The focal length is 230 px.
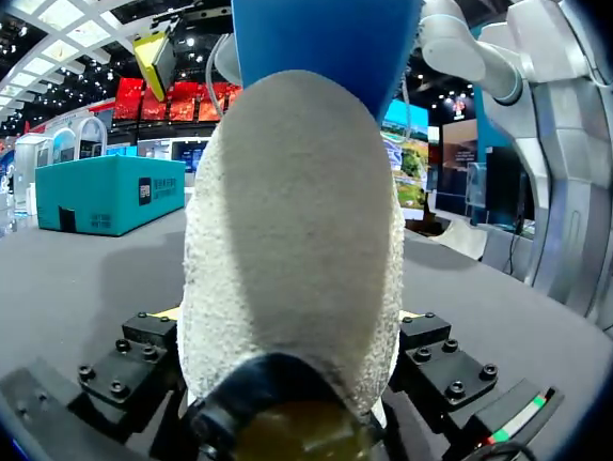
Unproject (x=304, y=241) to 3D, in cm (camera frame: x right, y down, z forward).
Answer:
(0.0, 0.2, 5.1)

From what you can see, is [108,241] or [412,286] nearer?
[412,286]

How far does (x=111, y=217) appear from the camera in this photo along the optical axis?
277mm

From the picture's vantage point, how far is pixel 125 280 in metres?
0.172

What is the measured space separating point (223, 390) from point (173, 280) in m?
0.191

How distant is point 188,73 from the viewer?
4.205 metres

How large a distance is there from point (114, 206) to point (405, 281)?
0.445 metres

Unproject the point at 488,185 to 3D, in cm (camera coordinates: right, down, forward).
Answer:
(105.5, -24.4, 97.0)

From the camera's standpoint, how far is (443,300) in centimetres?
19.3

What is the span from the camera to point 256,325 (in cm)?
4.7

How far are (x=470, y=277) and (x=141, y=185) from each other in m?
0.583

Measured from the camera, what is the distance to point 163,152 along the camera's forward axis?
14.783ft

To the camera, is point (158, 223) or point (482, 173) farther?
point (482, 173)

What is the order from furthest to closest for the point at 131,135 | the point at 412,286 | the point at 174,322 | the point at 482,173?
the point at 131,135 → the point at 482,173 → the point at 412,286 → the point at 174,322

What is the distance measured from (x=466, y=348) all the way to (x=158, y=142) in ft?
19.962

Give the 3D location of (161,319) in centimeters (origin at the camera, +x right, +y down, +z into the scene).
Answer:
(-5.6, 3.5, 7.0)

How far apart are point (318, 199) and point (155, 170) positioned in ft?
1.674

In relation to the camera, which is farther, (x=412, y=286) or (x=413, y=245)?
(x=413, y=245)

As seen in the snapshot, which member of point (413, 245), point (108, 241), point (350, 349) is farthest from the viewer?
point (413, 245)

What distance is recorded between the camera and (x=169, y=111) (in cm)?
432.4

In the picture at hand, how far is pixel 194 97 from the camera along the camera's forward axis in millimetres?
4473

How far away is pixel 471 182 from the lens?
6.071ft

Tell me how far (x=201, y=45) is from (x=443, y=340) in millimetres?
6343
